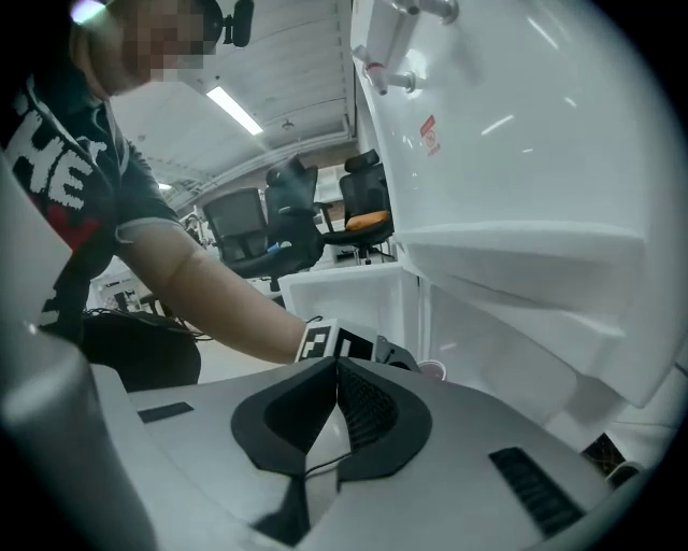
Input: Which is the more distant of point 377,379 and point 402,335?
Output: Point 402,335 is further.
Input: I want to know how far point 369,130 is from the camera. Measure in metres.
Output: That's 1.939m.
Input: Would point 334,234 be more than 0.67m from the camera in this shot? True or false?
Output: True
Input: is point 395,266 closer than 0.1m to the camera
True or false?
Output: False
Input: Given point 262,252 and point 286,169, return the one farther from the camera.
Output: Point 262,252 is the farther one.
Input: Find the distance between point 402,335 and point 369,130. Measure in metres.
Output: Somewhere around 2.801m.
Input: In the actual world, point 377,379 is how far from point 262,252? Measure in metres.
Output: That's roughly 1.332m.
